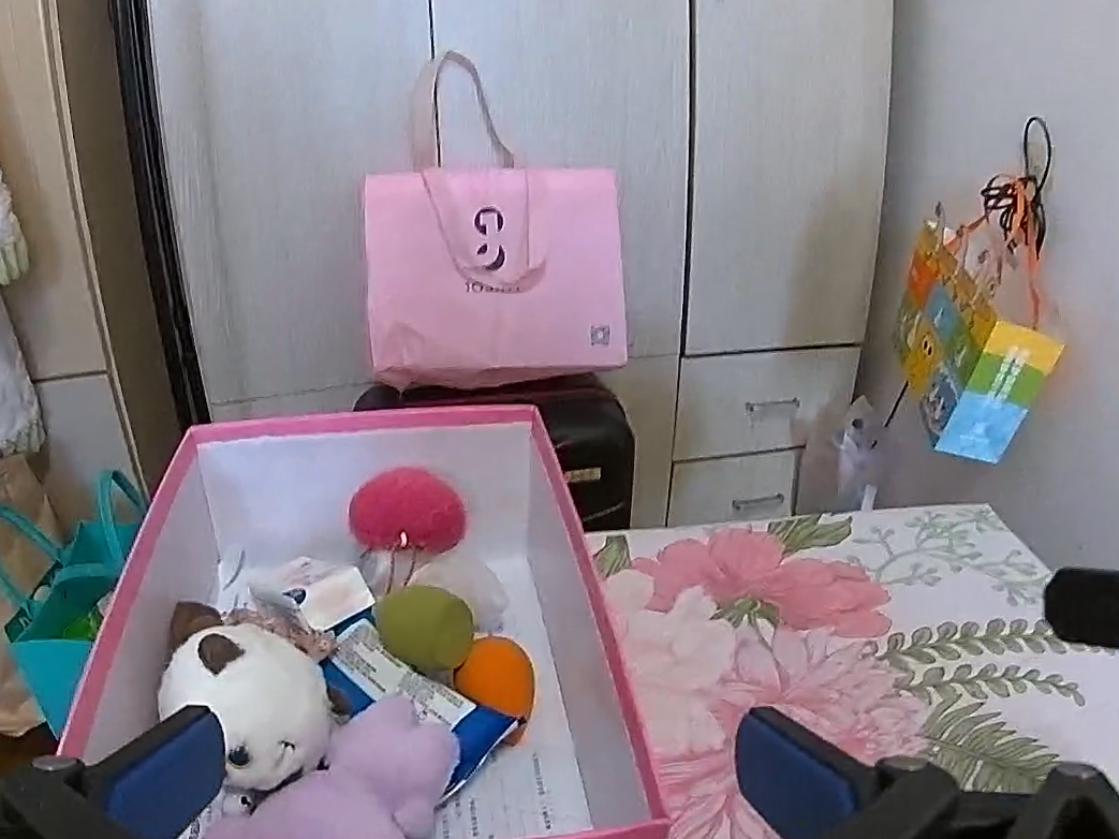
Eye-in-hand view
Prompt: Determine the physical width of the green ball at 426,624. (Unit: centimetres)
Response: 5.1 cm

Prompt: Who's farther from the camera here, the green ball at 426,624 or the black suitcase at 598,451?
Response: the black suitcase

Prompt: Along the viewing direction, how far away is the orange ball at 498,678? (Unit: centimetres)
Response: 38.1 cm

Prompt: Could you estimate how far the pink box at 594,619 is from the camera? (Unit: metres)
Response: 0.326 m

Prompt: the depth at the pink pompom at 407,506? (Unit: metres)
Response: 0.436 m

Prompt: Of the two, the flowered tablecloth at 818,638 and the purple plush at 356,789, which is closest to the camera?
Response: the purple plush

